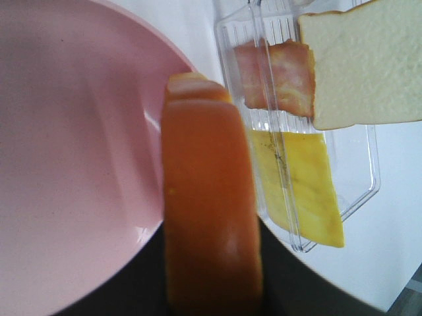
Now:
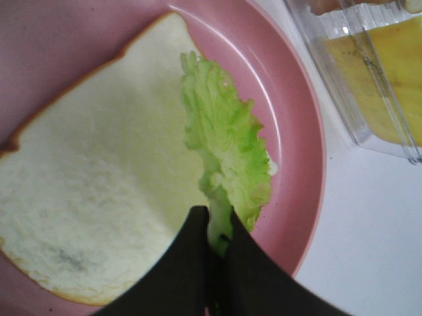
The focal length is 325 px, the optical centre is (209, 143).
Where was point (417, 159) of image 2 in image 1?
[298, 247]
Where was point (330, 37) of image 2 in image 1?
[253, 128]
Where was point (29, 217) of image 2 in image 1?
out of view
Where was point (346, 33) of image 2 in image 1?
[266, 129]
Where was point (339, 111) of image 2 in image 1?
hidden
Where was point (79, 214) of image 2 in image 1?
out of view
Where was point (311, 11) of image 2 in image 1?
[245, 103]
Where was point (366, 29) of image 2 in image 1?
[281, 130]
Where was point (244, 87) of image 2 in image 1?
hidden
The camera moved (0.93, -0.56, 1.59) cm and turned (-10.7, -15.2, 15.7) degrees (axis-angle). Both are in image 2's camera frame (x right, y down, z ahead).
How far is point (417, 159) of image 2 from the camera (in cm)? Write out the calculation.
Match in image 1: (298, 247)
Lens distortion: small
Corrected for the turn = (298, 247) rotated by (10.7, 15.2, -15.7) degrees = (414, 150)
Shift in y = 150 - 159 = -9 px, too small to triangulate
Depth by eye ≈ 20.4 cm
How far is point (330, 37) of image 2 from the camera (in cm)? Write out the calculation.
Match in image 1: (253, 128)
Lens distortion: small
Corrected for the turn = (253, 128) rotated by (10.7, 15.2, -15.7) degrees = (333, 37)
Shift in x = 333 - 330 = 3 px, too small to triangulate
Depth by eye ≈ 20.3 cm
